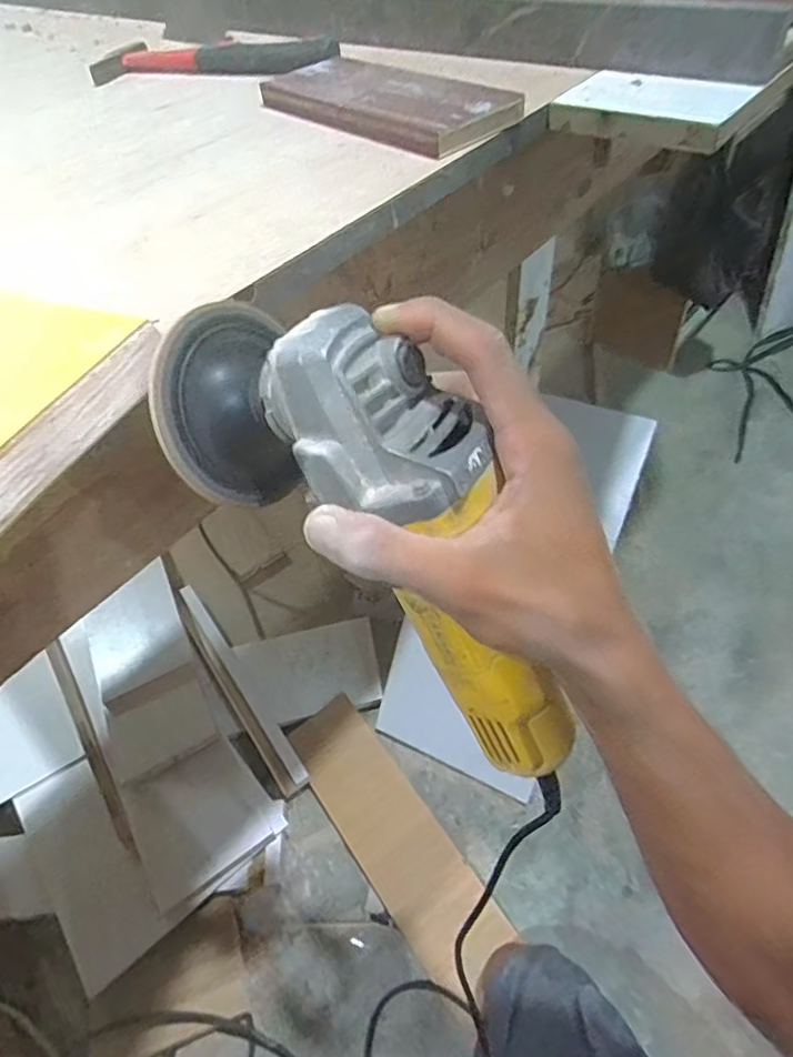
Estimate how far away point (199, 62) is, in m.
0.545
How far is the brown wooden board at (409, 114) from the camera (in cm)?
44.4
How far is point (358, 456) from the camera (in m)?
0.237
